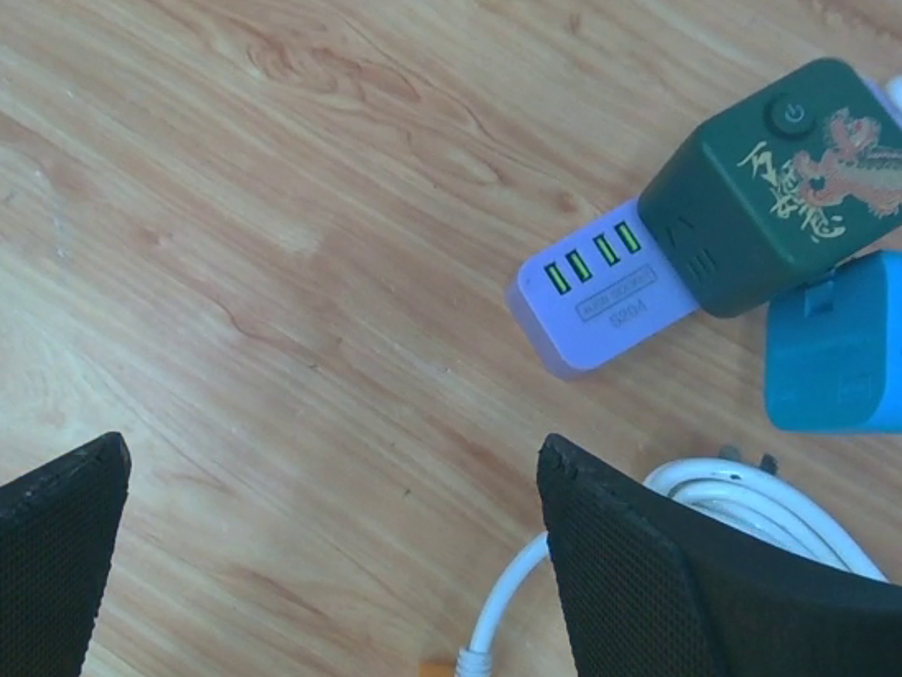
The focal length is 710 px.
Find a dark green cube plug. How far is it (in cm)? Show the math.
Location: (799, 175)
Edges: (734, 106), (832, 267)
Size in the image = √((832 - 734)² + (267 - 106)²) = 188 px
Actual size ≈ 5.6 cm
Distance from the camera = focal length · actual size / size in the image = 710 · 5.6 / 188 = 21.1 cm
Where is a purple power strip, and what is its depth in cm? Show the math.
Location: (595, 295)
Edges: (564, 239), (627, 348)
Size in the image = √((627 - 564)² + (348 - 239)²) = 126 px
Actual size ≈ 4.7 cm
Distance from the camera = focal length · actual size / size in the image = 710 · 4.7 / 126 = 26.5 cm
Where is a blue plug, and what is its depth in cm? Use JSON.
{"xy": [856, 364], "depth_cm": 21.6}
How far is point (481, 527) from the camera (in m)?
0.290
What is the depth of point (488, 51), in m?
0.316
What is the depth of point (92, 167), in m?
0.323
